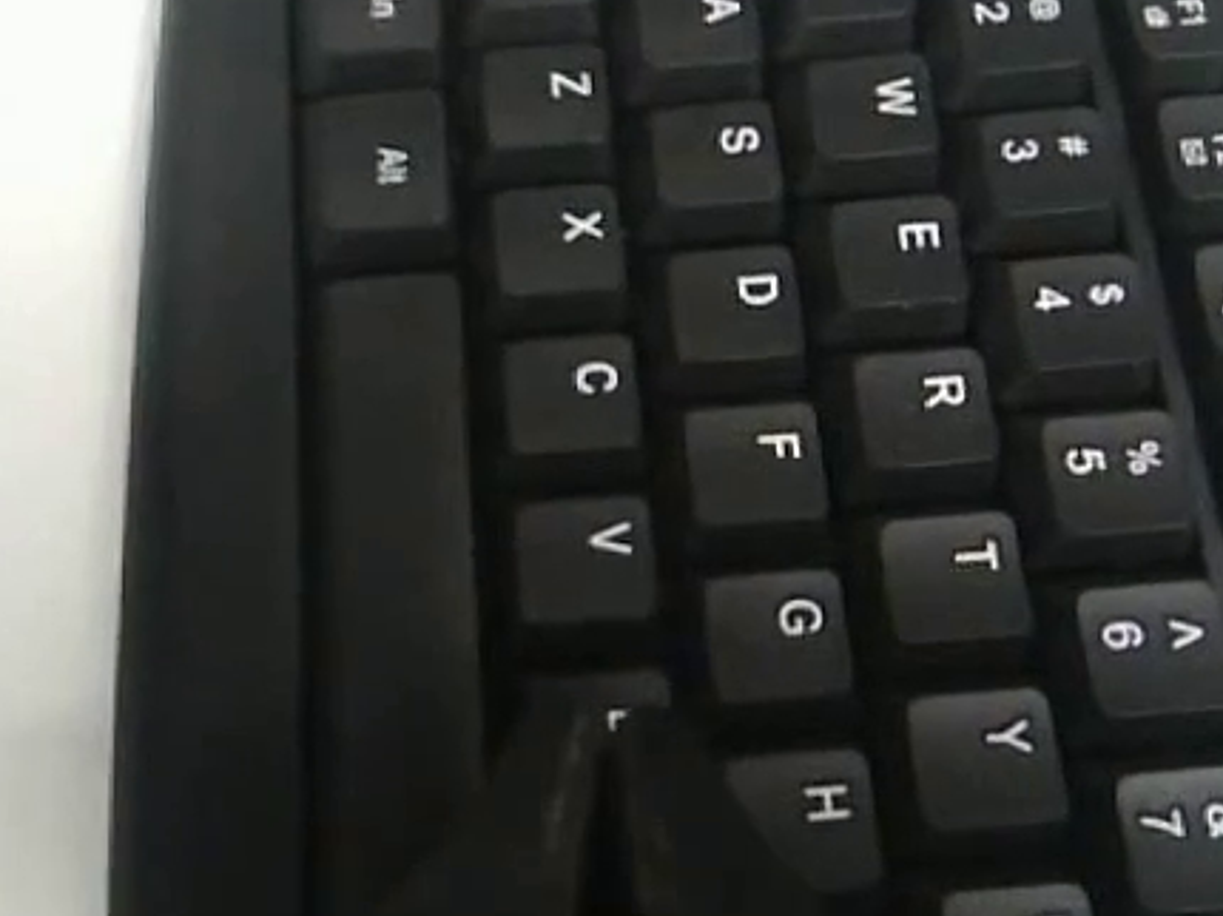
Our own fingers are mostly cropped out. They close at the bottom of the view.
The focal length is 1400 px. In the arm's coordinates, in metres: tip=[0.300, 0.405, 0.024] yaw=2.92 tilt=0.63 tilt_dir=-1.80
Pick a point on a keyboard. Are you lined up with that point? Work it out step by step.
Keyboard: pixel (809, 308)
Spot straight below the gripper: (594, 888)
Offset right in the picture ≈ 0.024 m
Offset up in the picture ≈ 0.064 m
Picture right, in the arm's axes = (cos(yaw), sin(yaw)) = (cos(2.92), sin(2.92)) = (-0.976, 0.220)
Picture up, in the arm's axes = (-sin(yaw), cos(yaw)) = (-0.220, -0.976)
Move = offset right * picture right + offset up * picture up = 0.024 * (-0.976, 0.220) + 0.064 * (-0.220, -0.976) = (-0.038, -0.057) m
New position = tip + move = (0.300, 0.405) + (-0.038, -0.057) = (0.262, 0.348) m
Length of the move = sqrt((-0.038)^2 + (-0.057)^2) = 0.069 m
Lined up (within 0.02 m)? 0.069 >= 0.02, so no
